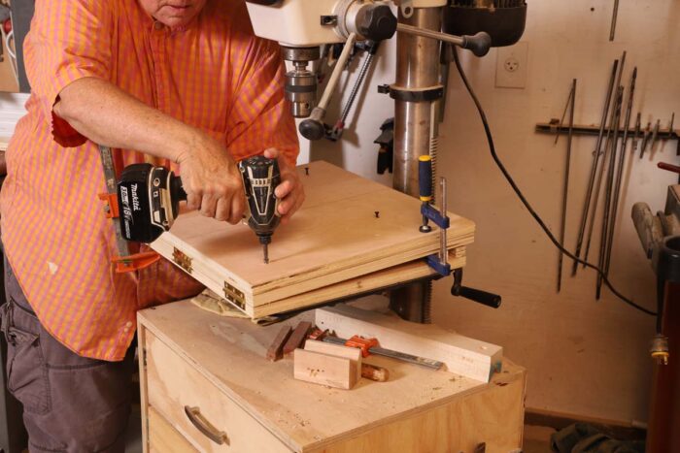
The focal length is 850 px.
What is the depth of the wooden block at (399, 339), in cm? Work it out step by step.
Edges: (314, 310), (500, 367)
True size ~ 29.6 cm
Size in the image = sqrt((500 - 314)**2 + (367 - 310)**2) = 195 px
Depth = focal length * true size / size in the image = 850 * 29.6 / 195 = 129.0 cm
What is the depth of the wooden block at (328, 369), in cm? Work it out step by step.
Edges: (293, 363), (355, 376)
True size ~ 9.0 cm
Size in the image = sqrt((355 - 293)**2 + (376 - 363)**2) = 63 px
Depth = focal length * true size / size in the image = 850 * 9.0 / 63 = 121.4 cm
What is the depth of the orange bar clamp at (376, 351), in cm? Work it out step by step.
Edges: (323, 338), (444, 367)
True size ~ 18.8 cm
Size in the image = sqrt((444 - 323)**2 + (367 - 338)**2) = 124 px
Depth = focal length * true size / size in the image = 850 * 18.8 / 124 = 128.9 cm
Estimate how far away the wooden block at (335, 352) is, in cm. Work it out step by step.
Edges: (306, 340), (361, 369)
True size ~ 9.0 cm
Size in the image = sqrt((361 - 306)**2 + (369 - 340)**2) = 62 px
Depth = focal length * true size / size in the image = 850 * 9.0 / 62 = 123.4 cm
